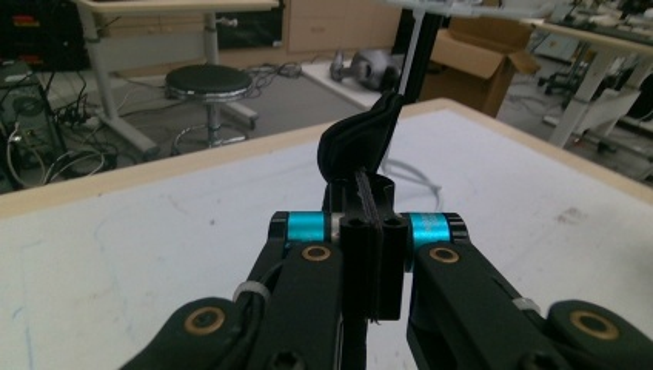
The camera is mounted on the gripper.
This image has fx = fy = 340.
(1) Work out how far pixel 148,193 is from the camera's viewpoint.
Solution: 0.351 m.
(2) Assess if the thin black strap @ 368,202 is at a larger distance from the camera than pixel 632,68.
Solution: Nope.
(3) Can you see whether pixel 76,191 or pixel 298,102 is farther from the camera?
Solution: Pixel 298,102.
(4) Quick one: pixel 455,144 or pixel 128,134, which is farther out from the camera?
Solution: Pixel 128,134.
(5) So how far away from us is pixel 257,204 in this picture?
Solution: 0.359 m.
